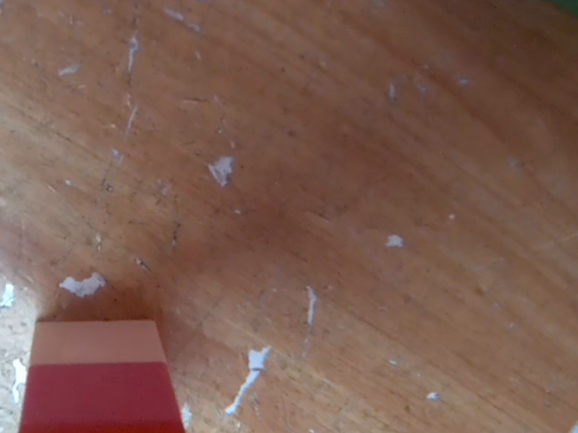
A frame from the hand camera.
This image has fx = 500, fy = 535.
Estimate the camera's range to pixel column 304, row 425.
16 centimeters

If I'm looking through this camera, how far away is pixel column 502, row 371?
17 centimeters

Is the distance from the camera to pixel column 82, row 103 smaller than the distance from the camera to pixel column 251, row 261?
yes

How far does pixel column 361, row 135 lie from the point of view of this shot?
14 centimeters

Can you estimate how far pixel column 304, row 425 is from pixel column 82, row 103?
11 centimeters

